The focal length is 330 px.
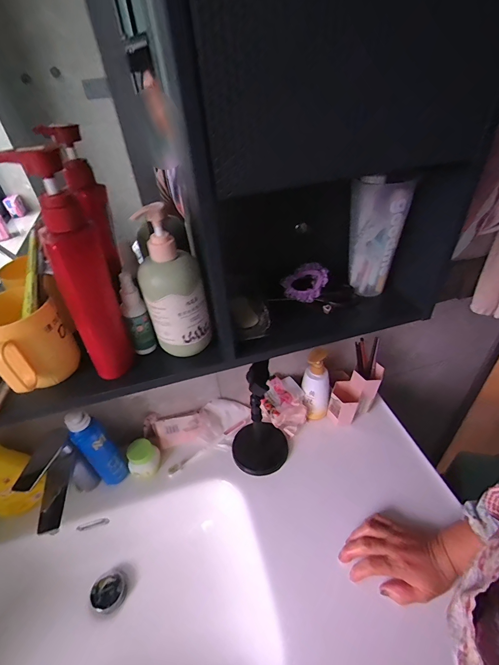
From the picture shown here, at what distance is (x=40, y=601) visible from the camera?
0.581 metres

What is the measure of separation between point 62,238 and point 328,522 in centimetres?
62.7

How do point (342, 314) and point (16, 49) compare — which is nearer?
point (342, 314)

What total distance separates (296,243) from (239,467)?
0.435 metres

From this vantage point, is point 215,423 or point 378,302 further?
point 215,423

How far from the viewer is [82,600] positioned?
60.7 centimetres

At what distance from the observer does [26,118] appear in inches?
74.84

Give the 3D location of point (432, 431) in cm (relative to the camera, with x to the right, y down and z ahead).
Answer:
(66.1, 35.9, 119.3)

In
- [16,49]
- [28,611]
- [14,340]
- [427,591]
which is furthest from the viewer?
[16,49]

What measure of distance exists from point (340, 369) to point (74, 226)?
60.5 cm

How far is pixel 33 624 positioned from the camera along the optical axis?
55.6 centimetres

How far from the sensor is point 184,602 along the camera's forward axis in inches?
24.44

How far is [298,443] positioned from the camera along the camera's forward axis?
69.3cm

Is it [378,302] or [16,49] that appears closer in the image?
[378,302]

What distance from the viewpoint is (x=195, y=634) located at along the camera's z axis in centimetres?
56.8

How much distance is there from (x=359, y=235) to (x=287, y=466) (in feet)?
1.514

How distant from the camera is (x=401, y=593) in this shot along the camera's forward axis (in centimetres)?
47.0

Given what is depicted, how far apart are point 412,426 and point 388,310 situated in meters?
0.861

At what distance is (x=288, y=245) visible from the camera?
0.520 m

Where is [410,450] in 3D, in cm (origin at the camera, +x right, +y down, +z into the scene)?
(31.9, 23.3, 65.3)

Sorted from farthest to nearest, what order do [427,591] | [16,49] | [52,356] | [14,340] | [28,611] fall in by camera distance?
[16,49], [28,611], [427,591], [52,356], [14,340]

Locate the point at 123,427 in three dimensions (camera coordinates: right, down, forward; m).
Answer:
(-0.255, 0.193, 0.669)

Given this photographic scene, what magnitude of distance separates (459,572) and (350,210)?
534mm
